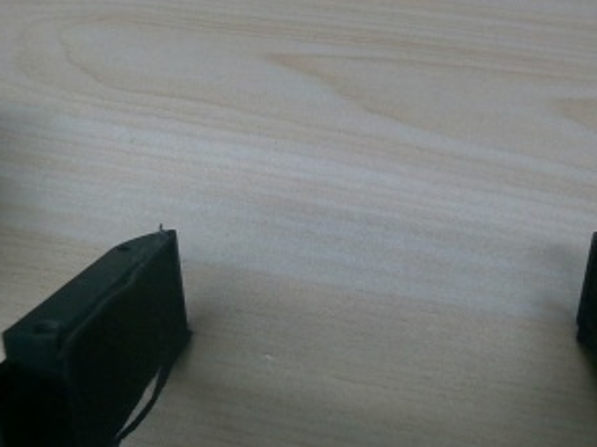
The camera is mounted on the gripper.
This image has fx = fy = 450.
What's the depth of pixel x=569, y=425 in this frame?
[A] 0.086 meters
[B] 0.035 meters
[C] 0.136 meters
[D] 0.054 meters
[A] 0.086 meters
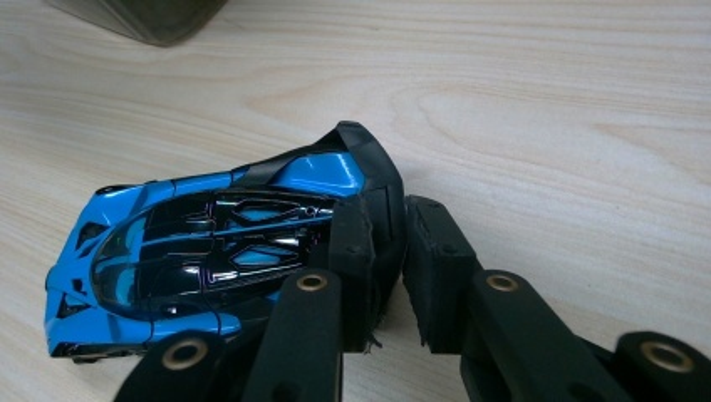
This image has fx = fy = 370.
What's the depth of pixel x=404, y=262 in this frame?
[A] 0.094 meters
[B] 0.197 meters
[A] 0.094 meters
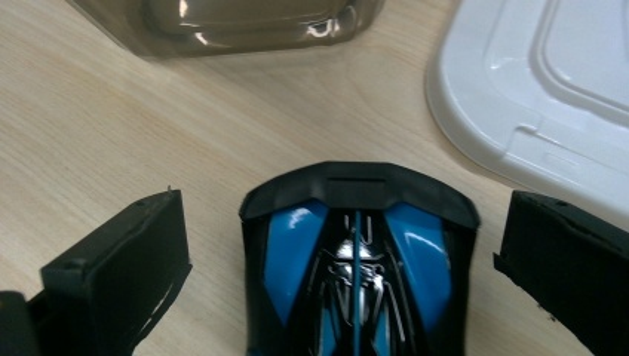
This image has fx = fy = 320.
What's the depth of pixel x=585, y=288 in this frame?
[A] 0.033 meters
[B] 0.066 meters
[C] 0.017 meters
[B] 0.066 meters
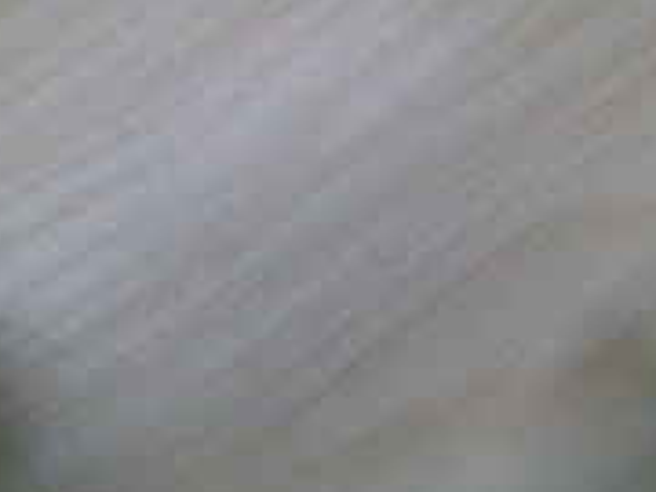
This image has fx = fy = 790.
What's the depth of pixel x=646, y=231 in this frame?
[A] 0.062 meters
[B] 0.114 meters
[B] 0.114 meters
